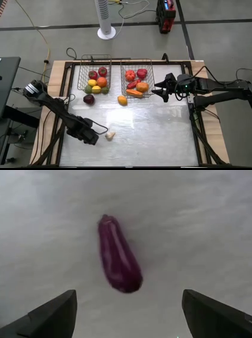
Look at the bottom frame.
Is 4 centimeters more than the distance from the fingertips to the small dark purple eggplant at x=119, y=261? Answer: Yes
